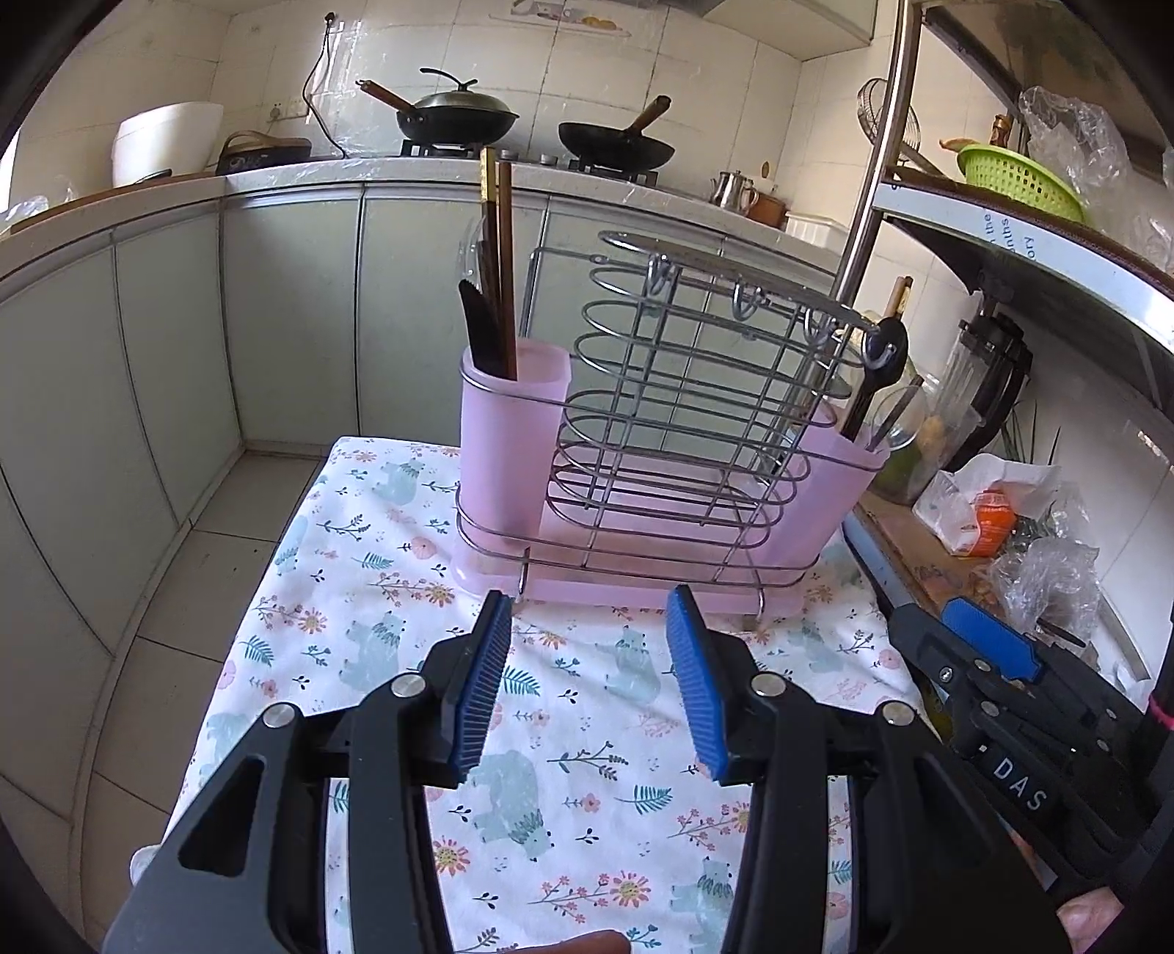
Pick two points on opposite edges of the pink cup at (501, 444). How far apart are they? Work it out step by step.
Actual span ~ 5.1 cm
Edge pixels: (461, 444), (555, 445)
Apparent span = sqrt((555 - 461)**2 + (445 - 444)**2) = 94 px
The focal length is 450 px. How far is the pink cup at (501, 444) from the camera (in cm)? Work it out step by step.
Distance = focal length * actual span / apparent span = 450 * 5.1 / 94 = 24.4 cm
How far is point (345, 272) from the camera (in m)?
0.792
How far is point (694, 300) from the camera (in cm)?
94.8
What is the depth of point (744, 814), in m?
0.201
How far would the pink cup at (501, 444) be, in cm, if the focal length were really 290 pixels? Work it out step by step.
Distance = focal length * actual span / apparent span = 290 * 5.1 / 94 = 15.7 cm
